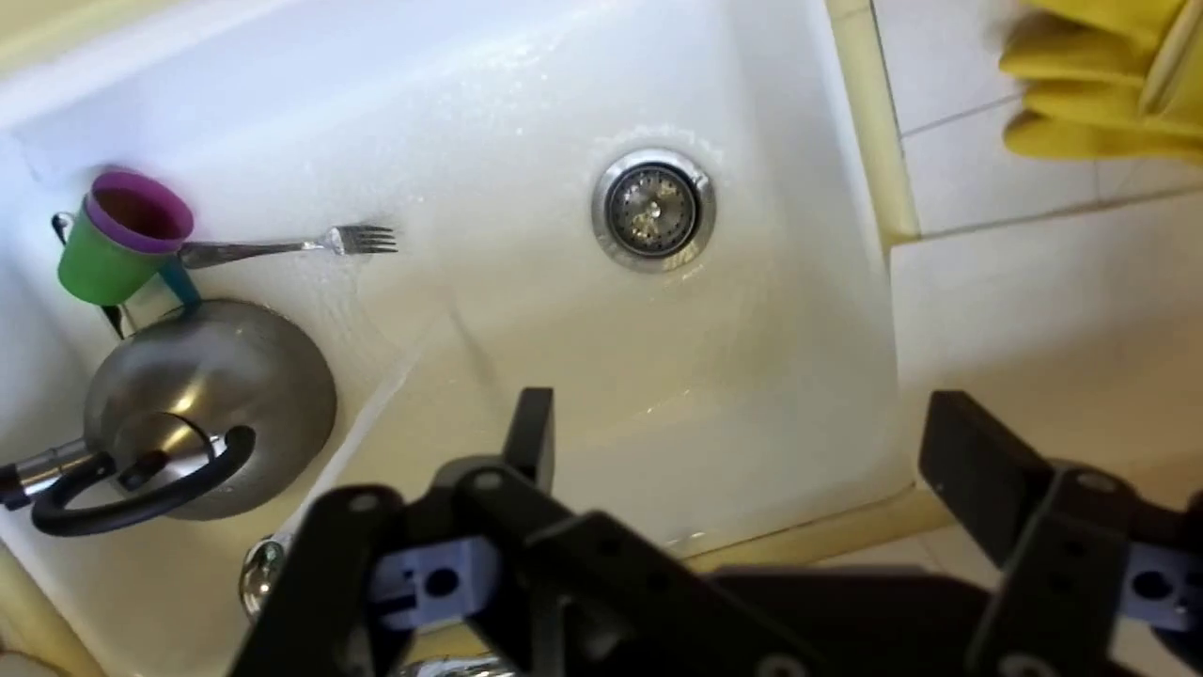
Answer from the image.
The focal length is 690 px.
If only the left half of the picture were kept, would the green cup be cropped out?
no
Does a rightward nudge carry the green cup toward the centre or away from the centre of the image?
toward the centre
